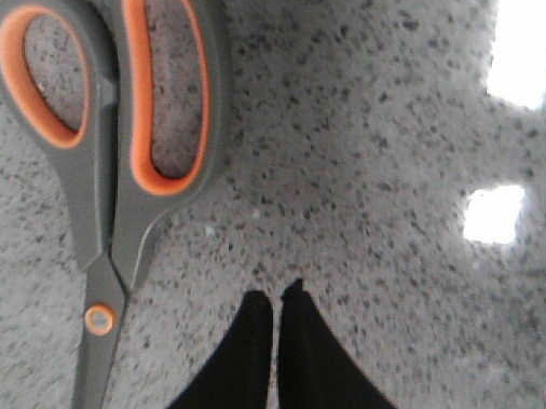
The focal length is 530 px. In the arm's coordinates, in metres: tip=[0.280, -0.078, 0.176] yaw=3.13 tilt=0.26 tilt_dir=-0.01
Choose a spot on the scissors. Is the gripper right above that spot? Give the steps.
Scissors: at (119, 195)
Spot straight below the gripper: (320, 225)
Gap right in the image: about -0.064 m
Gap up in the image: about 0.004 m
Image right, in the arm's axes = (cos(yaw), sin(yaw)) = (cos(3.13), sin(3.13)) = (-1.000, 0.012)
Image up, in the arm's axes = (-sin(yaw), cos(yaw)) = (-0.012, -1.000)
Move = gap right * image right + gap up * image up = -0.064 * (-1.000, 0.012) + 0.004 * (-0.012, -1.000) = (0.064, -0.005) m
Target = tip + move = (0.280, -0.078) + (0.064, -0.005) = (0.344, -0.083) m
Length of the move = sqrt(0.064^2 + (-0.005)^2) = 0.064 m
Lined up (within 0.02 m)? 0.064 >= 0.02, so no
